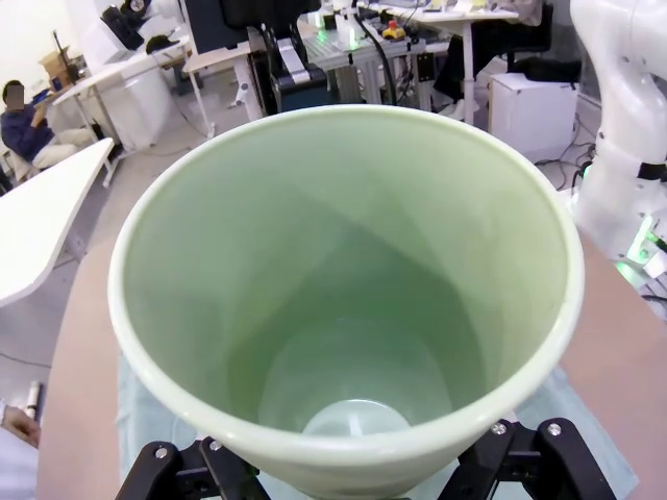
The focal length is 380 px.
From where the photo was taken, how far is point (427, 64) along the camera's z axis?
1679mm

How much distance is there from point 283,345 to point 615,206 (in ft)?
1.715

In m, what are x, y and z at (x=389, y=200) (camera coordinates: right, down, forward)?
(0.017, -0.017, 0.116)

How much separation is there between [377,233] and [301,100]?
13.0 centimetres

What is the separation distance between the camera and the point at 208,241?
104 mm

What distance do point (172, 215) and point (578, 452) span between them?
123mm

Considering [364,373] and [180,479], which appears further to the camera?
[364,373]

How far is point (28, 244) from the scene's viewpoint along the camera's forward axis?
0.581 meters

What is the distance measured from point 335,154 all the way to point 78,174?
3.008ft

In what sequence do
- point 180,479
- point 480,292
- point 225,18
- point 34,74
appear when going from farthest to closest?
point 34,74, point 225,18, point 480,292, point 180,479

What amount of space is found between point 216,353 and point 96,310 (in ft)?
1.180

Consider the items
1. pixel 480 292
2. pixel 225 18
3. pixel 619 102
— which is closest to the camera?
pixel 480 292

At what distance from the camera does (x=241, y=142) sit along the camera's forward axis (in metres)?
0.102

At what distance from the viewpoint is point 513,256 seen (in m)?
0.090

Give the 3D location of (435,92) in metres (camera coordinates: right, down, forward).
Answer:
(0.740, -1.187, 2.511)

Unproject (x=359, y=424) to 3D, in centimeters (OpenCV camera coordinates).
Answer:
(1.2, 7.6, 15.9)

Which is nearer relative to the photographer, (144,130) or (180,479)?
(180,479)

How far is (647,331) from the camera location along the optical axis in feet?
0.799

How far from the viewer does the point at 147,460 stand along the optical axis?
0.271ft

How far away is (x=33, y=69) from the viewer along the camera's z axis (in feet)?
9.335

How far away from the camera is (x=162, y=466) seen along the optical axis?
0.082 meters

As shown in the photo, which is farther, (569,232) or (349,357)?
(349,357)

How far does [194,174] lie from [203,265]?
1.02 inches
